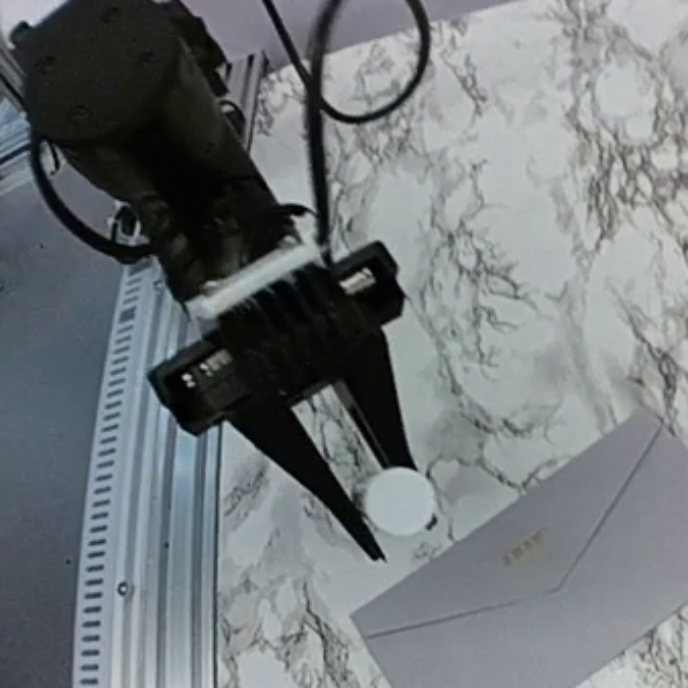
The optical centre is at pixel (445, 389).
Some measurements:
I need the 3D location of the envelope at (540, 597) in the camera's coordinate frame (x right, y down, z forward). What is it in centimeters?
(5.3, 11.6, 38.1)
